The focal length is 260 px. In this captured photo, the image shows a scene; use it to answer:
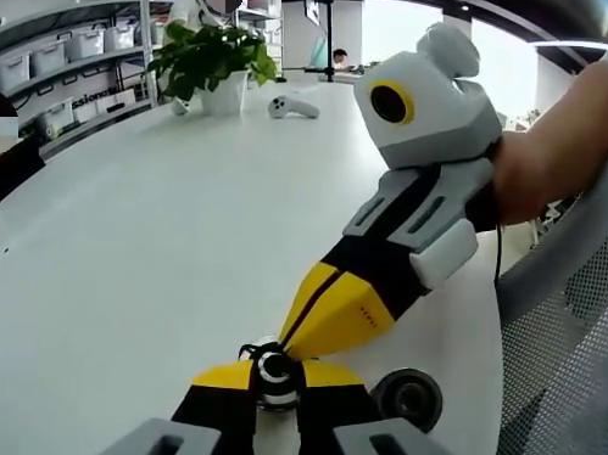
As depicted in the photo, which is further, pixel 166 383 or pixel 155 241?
pixel 155 241

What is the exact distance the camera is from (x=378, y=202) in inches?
6.14

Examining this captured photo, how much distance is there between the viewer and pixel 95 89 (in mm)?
1652

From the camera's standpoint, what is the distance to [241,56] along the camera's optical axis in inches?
21.84

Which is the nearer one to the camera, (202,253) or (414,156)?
(414,156)

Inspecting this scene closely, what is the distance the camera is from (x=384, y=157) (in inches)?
6.44

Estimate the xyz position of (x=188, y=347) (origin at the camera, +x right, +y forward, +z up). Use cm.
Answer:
(-7.3, 14.0, -7.6)

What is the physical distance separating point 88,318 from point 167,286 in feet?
0.256

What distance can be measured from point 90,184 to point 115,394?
39.7 cm

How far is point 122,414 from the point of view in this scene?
93 millimetres

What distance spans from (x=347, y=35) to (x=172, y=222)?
544.3 cm

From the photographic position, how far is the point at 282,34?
3.632m

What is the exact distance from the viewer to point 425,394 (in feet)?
0.337

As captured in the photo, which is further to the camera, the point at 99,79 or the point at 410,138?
the point at 99,79

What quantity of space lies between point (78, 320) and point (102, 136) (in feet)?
2.663

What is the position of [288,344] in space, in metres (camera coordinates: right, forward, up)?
(-0.007, 0.106, -0.052)

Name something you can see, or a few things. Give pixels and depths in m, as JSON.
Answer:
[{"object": "wheel", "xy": [269, 361], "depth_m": 0.118}]

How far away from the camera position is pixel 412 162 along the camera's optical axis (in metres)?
0.146
